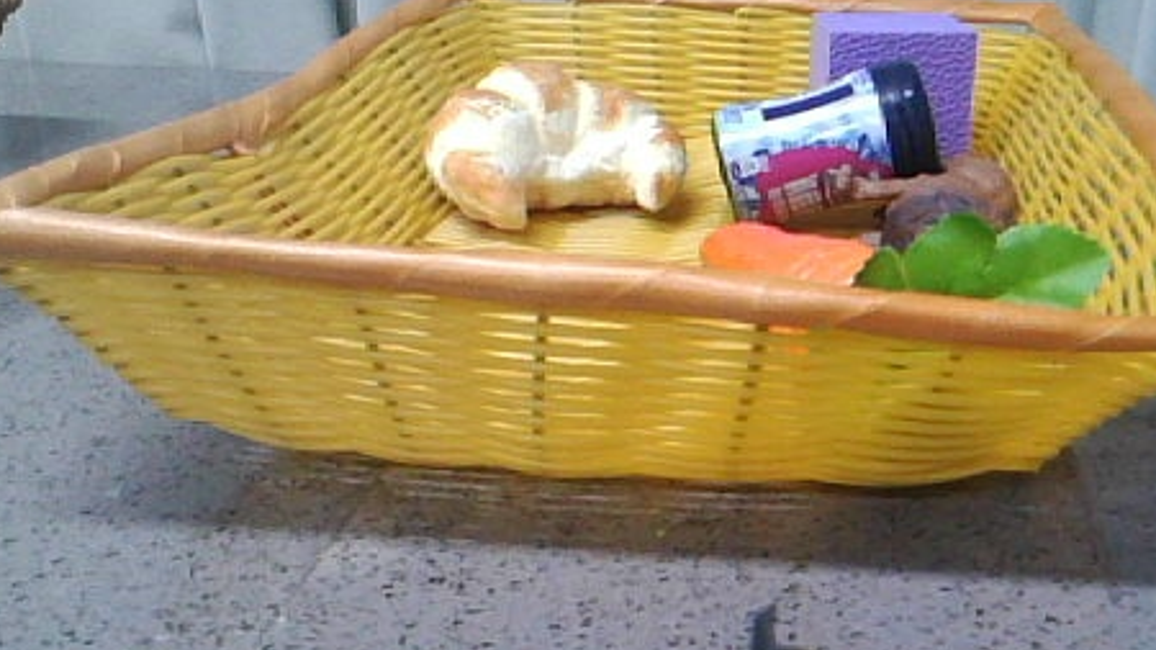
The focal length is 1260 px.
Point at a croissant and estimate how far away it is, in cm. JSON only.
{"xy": [553, 140], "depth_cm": 47.8}
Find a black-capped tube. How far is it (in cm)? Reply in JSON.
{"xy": [825, 140], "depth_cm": 45.2}
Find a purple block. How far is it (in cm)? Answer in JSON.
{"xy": [946, 60], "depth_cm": 49.5}
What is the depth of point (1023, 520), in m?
0.311
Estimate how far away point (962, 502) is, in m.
0.318
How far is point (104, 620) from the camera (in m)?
0.269
